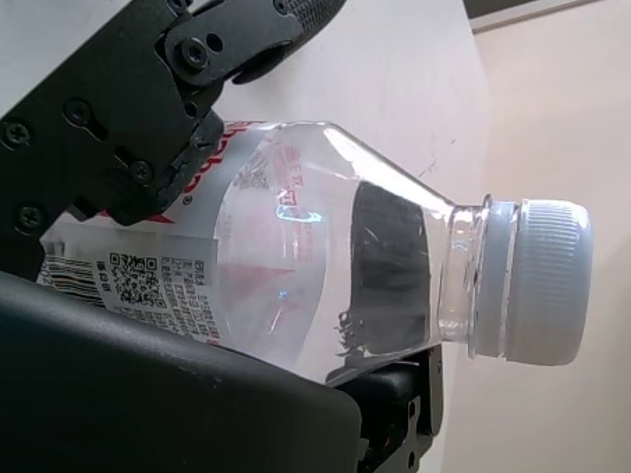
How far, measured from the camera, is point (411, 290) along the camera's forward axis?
10.6 cm

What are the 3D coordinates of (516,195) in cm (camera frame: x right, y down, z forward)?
(32.5, -6.6, 88.5)

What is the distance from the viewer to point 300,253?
0.10 meters

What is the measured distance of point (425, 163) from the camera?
2.227ft

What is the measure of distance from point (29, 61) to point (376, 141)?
1.228ft

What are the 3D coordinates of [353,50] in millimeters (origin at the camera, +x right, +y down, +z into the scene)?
(35, -172, 515)

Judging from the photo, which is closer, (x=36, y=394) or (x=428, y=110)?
(x=36, y=394)

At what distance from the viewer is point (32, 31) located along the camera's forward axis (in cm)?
22.5

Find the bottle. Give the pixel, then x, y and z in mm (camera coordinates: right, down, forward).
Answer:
(312, 265), at (-1, 5, 104)

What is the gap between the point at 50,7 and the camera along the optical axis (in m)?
0.23

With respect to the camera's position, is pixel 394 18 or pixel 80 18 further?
pixel 394 18

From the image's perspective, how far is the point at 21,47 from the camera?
220mm

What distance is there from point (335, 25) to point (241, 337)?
43.3 cm

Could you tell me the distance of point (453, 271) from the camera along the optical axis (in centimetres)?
10.6

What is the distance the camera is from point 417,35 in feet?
2.27

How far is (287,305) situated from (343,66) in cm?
42.4
